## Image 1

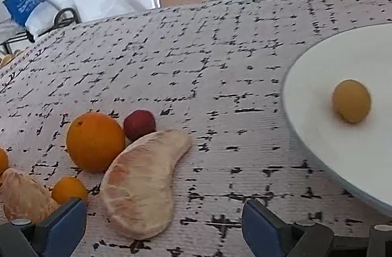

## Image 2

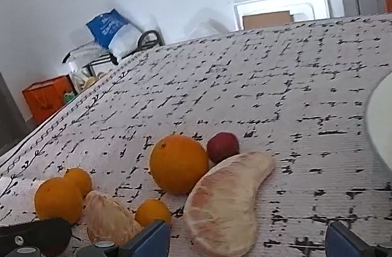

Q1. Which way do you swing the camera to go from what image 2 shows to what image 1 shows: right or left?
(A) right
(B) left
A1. A

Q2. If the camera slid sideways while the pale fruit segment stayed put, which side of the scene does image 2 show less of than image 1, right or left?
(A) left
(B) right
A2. B

